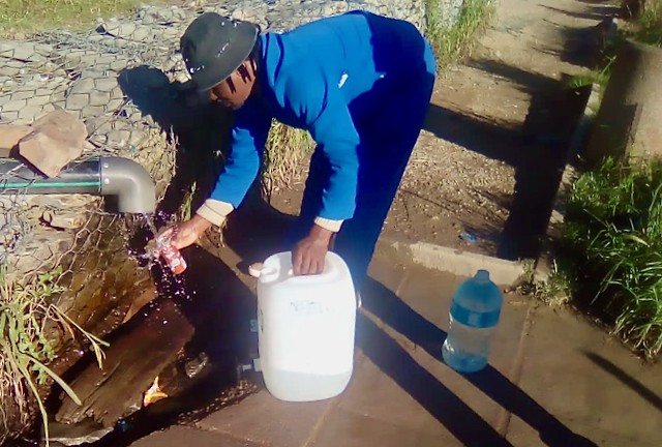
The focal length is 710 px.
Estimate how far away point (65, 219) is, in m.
3.31
